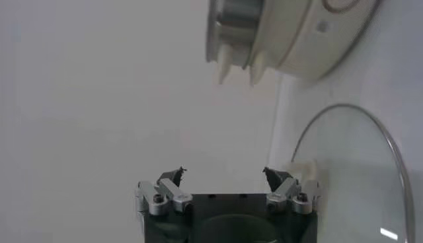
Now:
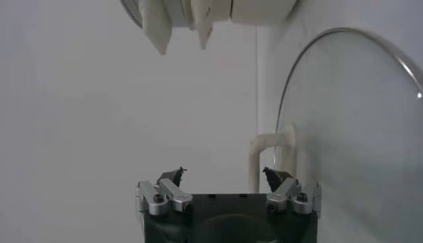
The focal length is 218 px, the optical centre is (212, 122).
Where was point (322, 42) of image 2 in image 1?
[343, 108]
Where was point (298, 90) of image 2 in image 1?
[318, 134]
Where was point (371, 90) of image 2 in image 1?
[370, 150]
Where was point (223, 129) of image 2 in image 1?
[242, 147]
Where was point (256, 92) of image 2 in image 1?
[275, 122]
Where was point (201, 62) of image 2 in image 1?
[234, 89]
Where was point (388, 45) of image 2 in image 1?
[383, 129]
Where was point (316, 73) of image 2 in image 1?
[334, 127]
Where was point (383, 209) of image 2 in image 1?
[367, 220]
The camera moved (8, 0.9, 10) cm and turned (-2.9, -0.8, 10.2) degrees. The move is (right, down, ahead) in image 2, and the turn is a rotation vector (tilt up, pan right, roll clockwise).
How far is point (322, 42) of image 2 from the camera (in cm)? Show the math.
In image 1: (343, 108)
Lens distortion: small
With the camera's turn undone = (343, 108) rotated by (2.9, 0.8, -10.2) degrees = (343, 73)
Disparity in y = 73 - 42 = 31 px
Pixels from centre = 73 - 122 = -49 px
Depth = (focal length * move down - pixels from centre * move ahead) / disparity = (218 * 0.9 - (-49) * 10) / 31 = (196.2 - (-490)) / 31 = 686.2 / 31 = 22.1 cm
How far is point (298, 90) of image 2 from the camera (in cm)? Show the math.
In image 1: (318, 134)
Lens distortion: small
With the camera's turn undone = (318, 134) rotated by (2.9, 0.8, -10.2) degrees = (321, 104)
Disparity in x = 321 - 298 = 23 px
Pixels from centre = 321 - 212 = 109 px
Depth = (focal length * move right - pixels from centre * move ahead) / disparity = (218 * 8 - 109 * 10) / 23 = (1744 - 1090) / 23 = 654 / 23 = 28.4 cm
